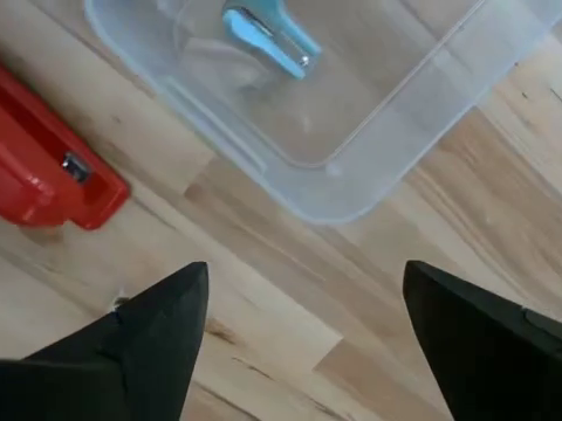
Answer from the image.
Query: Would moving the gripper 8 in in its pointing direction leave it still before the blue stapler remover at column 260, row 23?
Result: No.
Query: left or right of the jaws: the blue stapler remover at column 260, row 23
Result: It's left for the blue stapler remover at column 260, row 23.
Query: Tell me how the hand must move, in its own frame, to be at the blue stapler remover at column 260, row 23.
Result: The gripper should go 0.7 in to the left, 3.1 in up and 4.7 in forward.
